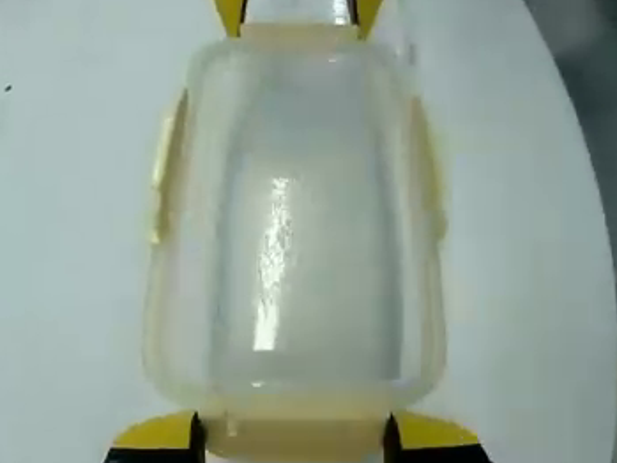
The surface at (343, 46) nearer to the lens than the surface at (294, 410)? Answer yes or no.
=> no
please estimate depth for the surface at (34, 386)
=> Maybe 0.203 m.
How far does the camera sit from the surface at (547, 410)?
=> 0.190 m or so.
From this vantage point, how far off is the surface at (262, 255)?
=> 0.217 m.
